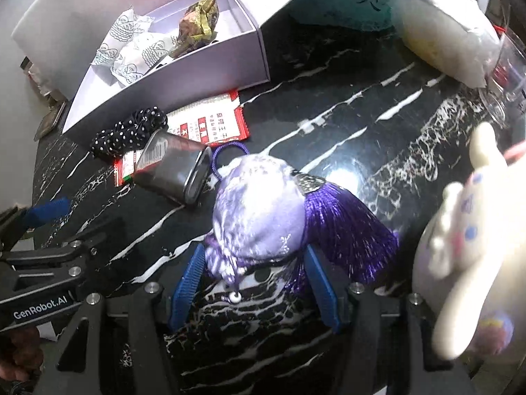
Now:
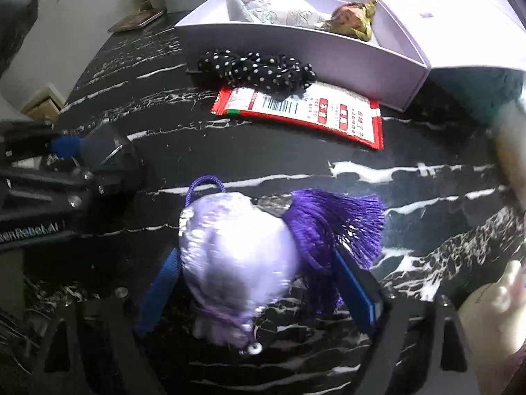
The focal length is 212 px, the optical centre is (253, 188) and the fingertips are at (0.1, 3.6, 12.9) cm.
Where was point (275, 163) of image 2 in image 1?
[165, 205]
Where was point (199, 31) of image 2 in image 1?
[77, 128]
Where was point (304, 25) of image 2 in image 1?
[161, 56]
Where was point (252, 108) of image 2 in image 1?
[136, 168]
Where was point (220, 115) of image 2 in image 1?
[121, 185]
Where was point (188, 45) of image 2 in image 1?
[79, 140]
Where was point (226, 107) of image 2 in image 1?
[122, 176]
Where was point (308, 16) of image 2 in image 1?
[161, 45]
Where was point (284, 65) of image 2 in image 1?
[138, 121]
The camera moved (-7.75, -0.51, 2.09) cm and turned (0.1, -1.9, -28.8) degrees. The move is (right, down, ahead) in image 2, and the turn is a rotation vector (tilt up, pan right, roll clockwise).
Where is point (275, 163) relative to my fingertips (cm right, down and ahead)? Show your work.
Match in image 1: (165, 205)
Lens distortion: small
Without the rotation = (165, 205) rotated by (-0.1, 1.9, 28.8) degrees = (175, 163)
Parallax in x = 175 - 275 = -100 px
Pixels from centre = 175 - 253 = -78 px
Depth = (focal length * move right - pixels from centre * move ahead) / parallax = (212 * (-7.75) - (-78) * 2.09) / (-100) = (-1643 - (-163.02)) / (-100) = -1479.98 / (-100) = 14.8 cm
Right of the camera = (x - centre x) * depth / focal length = (275 - 253) * 14.8 / 212 = 1.5 cm
Down from the camera = (y - centre y) * depth / focal length = (163 - 188) * 14.8 / 212 = -1.7 cm
Offset = (right, down, depth) - fingertips = (1.5, -1.7, 14.8) - (0.1, 3.6, 12.9) = (1.4, -5.3, 1.9) cm
Would the fingertips close on that exact spot? no
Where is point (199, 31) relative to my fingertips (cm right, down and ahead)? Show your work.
Match in image 1: (77, 128)
Lens distortion: too large to triangulate
Depth by eye ~ 14.0 cm
Right of the camera ~ -4.6 cm
Down from the camera ~ -13.4 cm
Offset = (right, down, depth) - fingertips = (-4.6, -13.4, 14.0) - (0.1, 3.6, 12.9) = (-4.7, -17.0, 1.1) cm
Would the fingertips close on that exact spot? no
